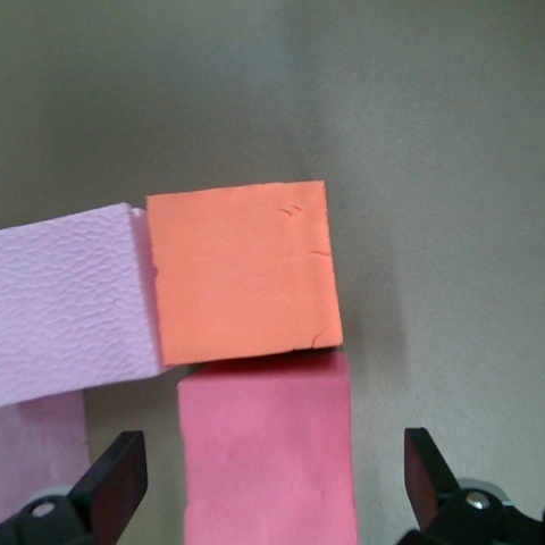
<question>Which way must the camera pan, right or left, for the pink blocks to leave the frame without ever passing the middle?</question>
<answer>right</answer>
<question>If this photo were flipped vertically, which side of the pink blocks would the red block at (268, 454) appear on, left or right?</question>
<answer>right</answer>
